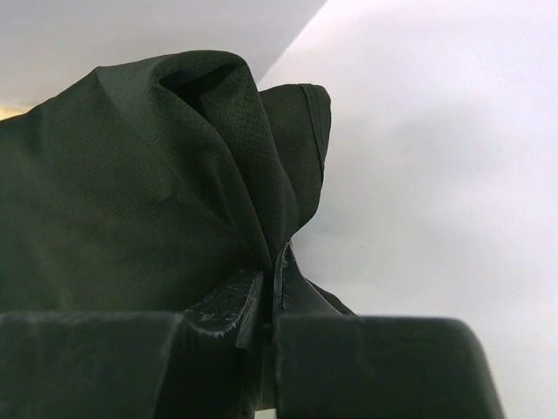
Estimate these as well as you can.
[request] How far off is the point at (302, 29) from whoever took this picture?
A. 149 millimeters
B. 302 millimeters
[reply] B.
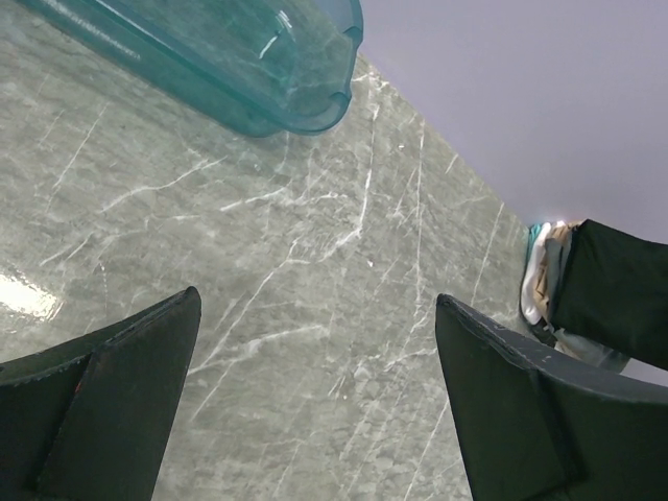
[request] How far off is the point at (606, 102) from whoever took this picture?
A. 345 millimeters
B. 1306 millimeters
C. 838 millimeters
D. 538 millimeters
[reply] D.
